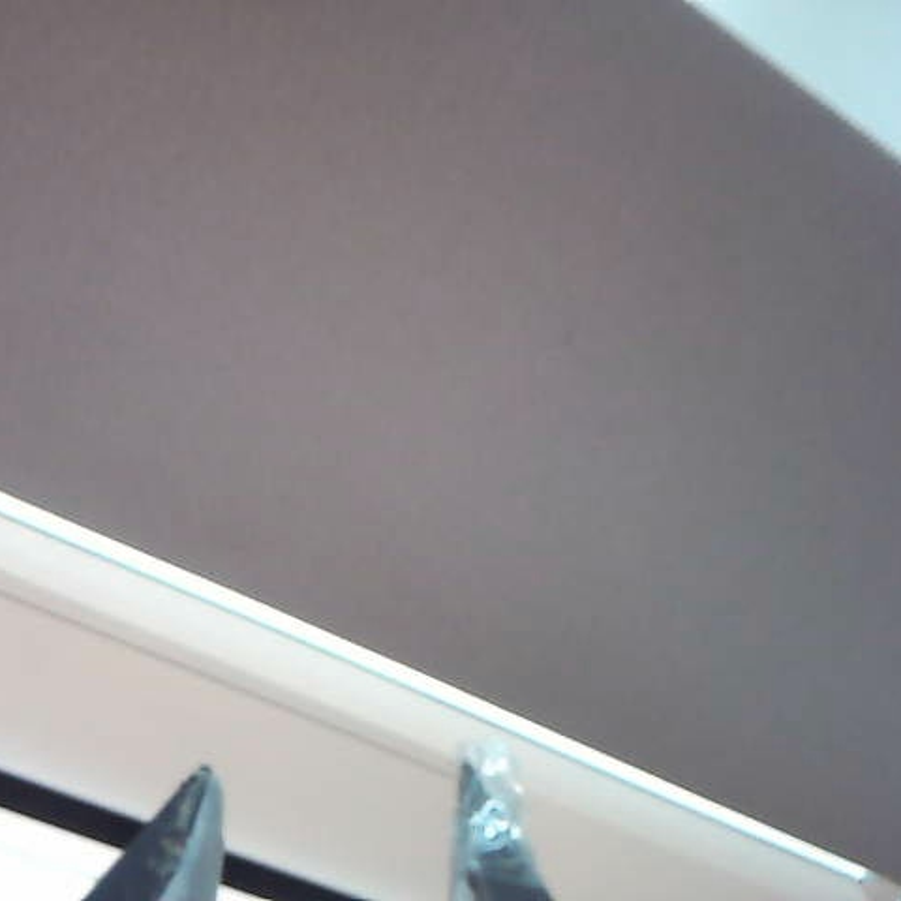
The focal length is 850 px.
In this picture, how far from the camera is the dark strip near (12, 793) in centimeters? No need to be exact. 33
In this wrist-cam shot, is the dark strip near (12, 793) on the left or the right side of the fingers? left
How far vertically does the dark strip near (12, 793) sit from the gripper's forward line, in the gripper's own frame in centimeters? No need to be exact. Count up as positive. -20
